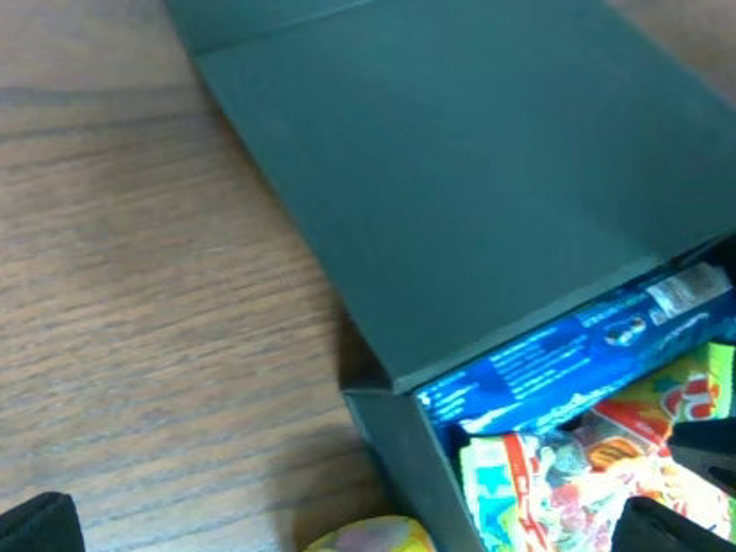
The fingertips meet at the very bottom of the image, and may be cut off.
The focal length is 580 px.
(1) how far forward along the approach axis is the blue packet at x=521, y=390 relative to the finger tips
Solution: 12.1 cm.
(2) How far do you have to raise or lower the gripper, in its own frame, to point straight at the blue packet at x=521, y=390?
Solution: 5.2 cm down.
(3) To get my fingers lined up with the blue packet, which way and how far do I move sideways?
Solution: 7.1 cm to the right.
